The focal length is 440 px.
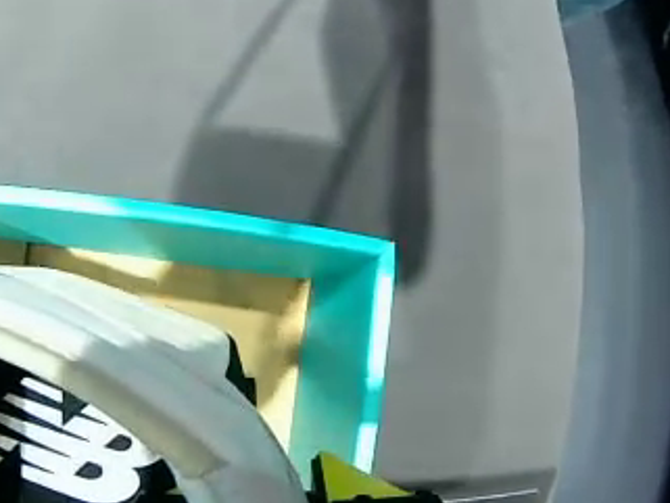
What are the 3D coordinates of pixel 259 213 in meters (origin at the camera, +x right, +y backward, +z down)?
(-0.055, -0.320, -0.028)

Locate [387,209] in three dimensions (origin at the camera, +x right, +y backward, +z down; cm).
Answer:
(4.1, -34.8, -3.3)

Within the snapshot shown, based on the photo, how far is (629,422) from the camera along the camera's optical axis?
1.425m

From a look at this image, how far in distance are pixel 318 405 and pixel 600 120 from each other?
1853 mm

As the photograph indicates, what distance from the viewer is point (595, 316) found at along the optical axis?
4.645 feet

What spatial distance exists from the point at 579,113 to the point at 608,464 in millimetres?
1403

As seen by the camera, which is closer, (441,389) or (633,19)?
(441,389)

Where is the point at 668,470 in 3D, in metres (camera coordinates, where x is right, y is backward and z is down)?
(1.662, -1.491, 1.002)

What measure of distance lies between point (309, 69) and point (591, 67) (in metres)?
1.849

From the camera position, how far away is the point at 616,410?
1408 mm

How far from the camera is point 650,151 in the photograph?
5.412ft

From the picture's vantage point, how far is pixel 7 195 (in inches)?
5.88

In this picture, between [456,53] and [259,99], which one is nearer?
[259,99]

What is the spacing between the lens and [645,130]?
166.6 centimetres

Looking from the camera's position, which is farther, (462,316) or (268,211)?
(462,316)

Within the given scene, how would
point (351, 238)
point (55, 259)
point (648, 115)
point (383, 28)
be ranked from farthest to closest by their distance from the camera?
point (648, 115)
point (383, 28)
point (55, 259)
point (351, 238)

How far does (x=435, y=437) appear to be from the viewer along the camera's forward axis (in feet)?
1.101

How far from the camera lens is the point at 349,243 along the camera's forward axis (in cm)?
18.5

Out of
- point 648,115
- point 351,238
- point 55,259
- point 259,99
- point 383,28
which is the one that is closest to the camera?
point 351,238

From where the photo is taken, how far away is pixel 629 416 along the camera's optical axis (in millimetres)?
1427

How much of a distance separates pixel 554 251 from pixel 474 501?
24.7cm

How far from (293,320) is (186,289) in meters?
0.079

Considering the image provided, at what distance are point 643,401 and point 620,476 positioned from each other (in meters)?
0.332
